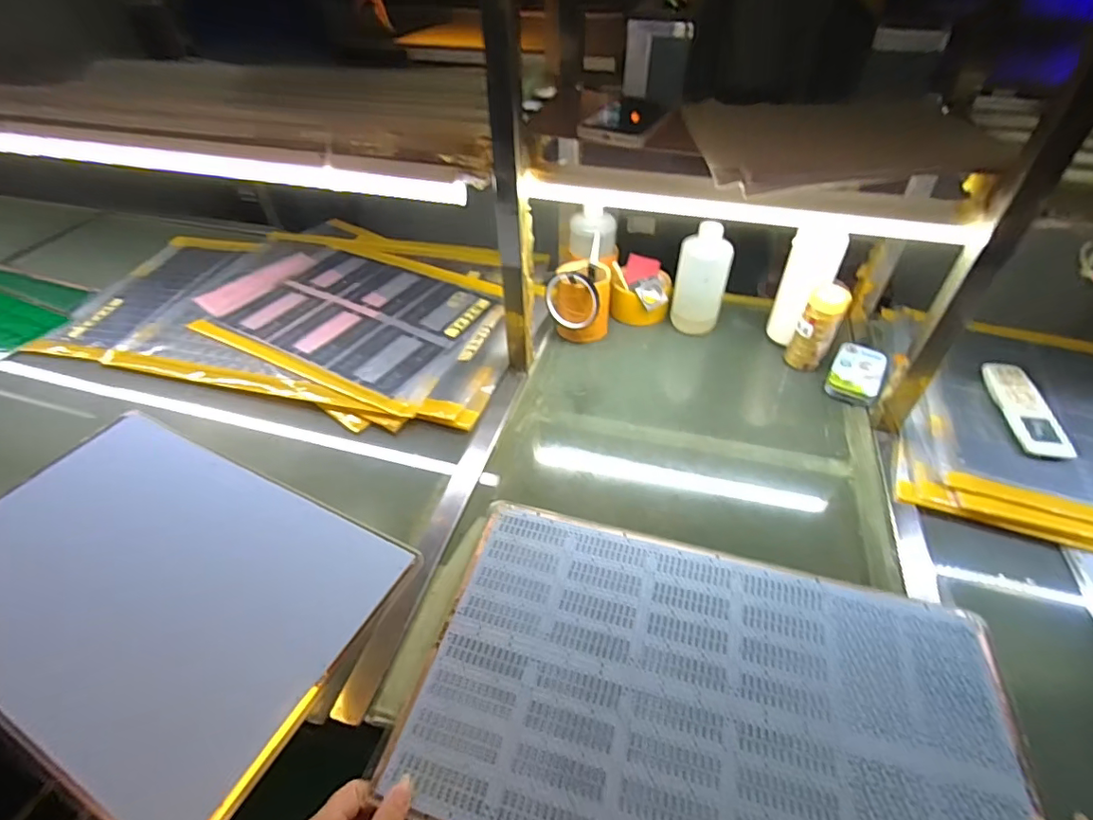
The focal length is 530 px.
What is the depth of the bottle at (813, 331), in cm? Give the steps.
Edge pixels: (838, 282), (797, 370)
Physical size ≈ 13.6 cm
Size in the image = √((838 − 797)² + (370 − 282)²) = 97 px
Distance from the camera = focal length × physical size ÷ size in the image = 530 × 13.6 ÷ 97 = 74.3 cm
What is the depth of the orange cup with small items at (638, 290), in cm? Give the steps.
Edge pixels: (637, 254), (637, 326)
Physical size ≈ 11.8 cm
Size in the image = 326 − 254 = 72 px
Distance from the camera = focal length × physical size ÷ size in the image = 530 × 11.8 ÷ 72 = 86.9 cm
